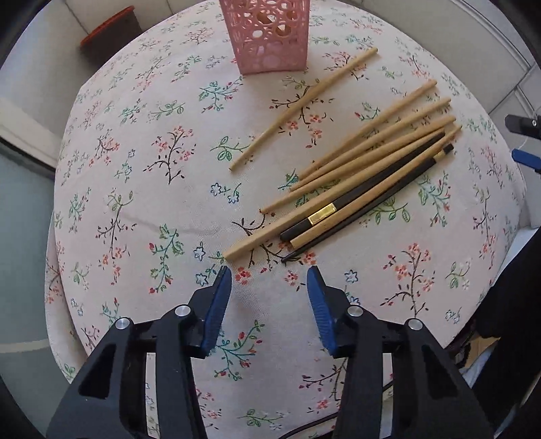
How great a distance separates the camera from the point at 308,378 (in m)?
0.115

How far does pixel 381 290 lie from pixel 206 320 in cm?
11.5

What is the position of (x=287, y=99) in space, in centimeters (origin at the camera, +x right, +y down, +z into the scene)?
(1.5, -10.7, 16.2)

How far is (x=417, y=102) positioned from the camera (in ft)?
0.509

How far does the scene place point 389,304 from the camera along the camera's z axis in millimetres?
123

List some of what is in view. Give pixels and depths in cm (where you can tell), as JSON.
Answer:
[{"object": "floral-clothed worktop", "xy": [135, 203], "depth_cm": 15.2}, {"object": "pink perforated plastic holder", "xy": [269, 34]}]

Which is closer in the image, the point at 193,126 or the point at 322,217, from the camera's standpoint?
the point at 322,217

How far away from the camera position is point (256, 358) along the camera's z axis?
0.121 meters

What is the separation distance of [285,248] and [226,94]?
0.151m

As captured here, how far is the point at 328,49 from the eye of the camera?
17.6 centimetres

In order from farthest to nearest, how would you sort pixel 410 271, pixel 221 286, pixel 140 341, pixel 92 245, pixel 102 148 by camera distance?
pixel 102 148, pixel 92 245, pixel 410 271, pixel 221 286, pixel 140 341

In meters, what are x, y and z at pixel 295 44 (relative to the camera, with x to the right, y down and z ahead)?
(0.022, -0.158, 0.135)

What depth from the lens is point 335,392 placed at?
110 millimetres

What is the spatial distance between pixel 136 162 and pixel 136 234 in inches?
2.72

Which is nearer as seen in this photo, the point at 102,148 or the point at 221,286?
the point at 221,286

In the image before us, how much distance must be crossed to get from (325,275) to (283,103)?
0.472 ft

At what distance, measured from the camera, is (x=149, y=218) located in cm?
14.8

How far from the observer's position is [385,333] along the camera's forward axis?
6.6 cm
